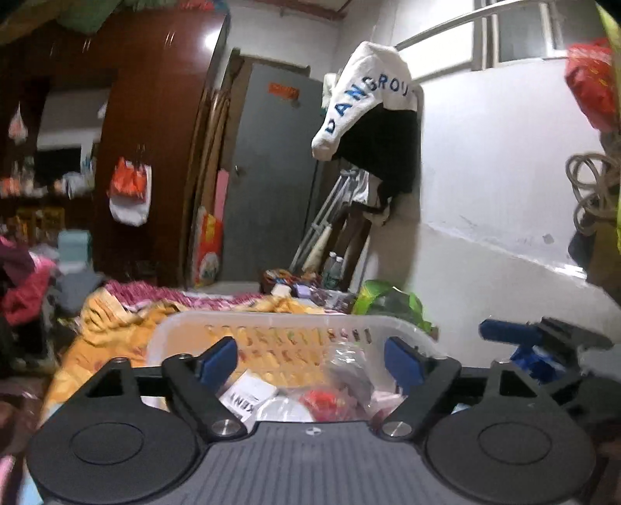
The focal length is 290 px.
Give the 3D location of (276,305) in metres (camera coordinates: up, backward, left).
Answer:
(-0.121, -1.146, 0.137)

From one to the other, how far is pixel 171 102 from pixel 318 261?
5.218 ft

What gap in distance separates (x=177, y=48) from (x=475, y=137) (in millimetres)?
2095

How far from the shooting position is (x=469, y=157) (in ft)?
2.848

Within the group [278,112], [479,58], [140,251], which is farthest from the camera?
[278,112]

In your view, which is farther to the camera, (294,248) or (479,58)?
(294,248)

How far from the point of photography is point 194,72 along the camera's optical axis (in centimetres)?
161.6

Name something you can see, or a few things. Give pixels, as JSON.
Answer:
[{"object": "white cigarette box", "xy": [248, 396]}, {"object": "clear plastic basket", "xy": [294, 320]}]

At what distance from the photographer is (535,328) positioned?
0.181 metres

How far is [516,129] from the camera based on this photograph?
0.652 meters

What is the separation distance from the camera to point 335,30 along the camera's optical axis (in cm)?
215.5

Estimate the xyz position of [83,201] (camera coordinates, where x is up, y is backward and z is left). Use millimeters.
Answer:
(576, -1693, 1782)

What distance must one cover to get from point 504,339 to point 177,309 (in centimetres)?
100.7

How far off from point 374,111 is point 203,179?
1682 mm

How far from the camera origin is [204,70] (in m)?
1.637

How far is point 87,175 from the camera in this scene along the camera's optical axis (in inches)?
68.46

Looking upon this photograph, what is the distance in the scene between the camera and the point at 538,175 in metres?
0.598

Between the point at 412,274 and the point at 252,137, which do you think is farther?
the point at 252,137
